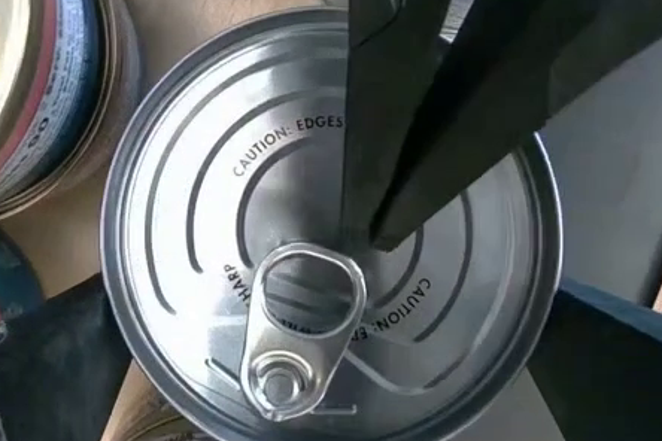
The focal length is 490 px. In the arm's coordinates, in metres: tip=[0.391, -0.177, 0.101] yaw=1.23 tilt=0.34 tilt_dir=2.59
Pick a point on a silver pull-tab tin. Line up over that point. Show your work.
Silver pull-tab tin: pixel (292, 358)
Going straight down, the gripper lands at: (335, 289)
Gap right in the image ≈ -0.011 m
Gap up in the image ≈ -0.007 m
Image right, in the arm's axes = (cos(yaw), sin(yaw)) = (cos(1.23), sin(1.23)) = (0.334, 0.942)
Image up, in the arm's axes = (-sin(yaw), cos(yaw)) = (-0.942, 0.334)
Move = gap right × image right + gap up × image up = -0.011 × (0.334, 0.942) + (-0.007) × (-0.942, 0.334) = (0.003, -0.013) m
New position = tip + move = (0.391, -0.177) + (0.003, -0.013) = (0.394, -0.190) m
Distance to move = √(0.003² + (-0.013)²) = 0.013 m
Already lined up (within 0.02 m)? 0.013 < 0.02, so yes
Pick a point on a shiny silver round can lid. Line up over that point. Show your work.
Shiny silver round can lid: pixel (222, 189)
Going straight down, the gripper lands at: (335, 289)
Gap right in the image ≈ -0.024 m
Gap up in the image ≈ 0.022 m
Image right, in the arm's axes = (cos(yaw), sin(yaw)) = (cos(1.23), sin(1.23)) = (0.334, 0.942)
Image up, in the arm's axes = (-sin(yaw), cos(yaw)) = (-0.942, 0.334)
Move = gap right × image right + gap up × image up = -0.024 × (0.334, 0.942) + 0.022 × (-0.942, 0.334) = (-0.029, -0.015) m
New position = tip + move = (0.391, -0.177) + (-0.029, -0.015) = (0.362, -0.192) m
Distance to move = √((-0.029)² + (-0.015)²) = 0.033 m
Already lined up (within 0.02 m)? 0.033 ≥ 0.02, so no
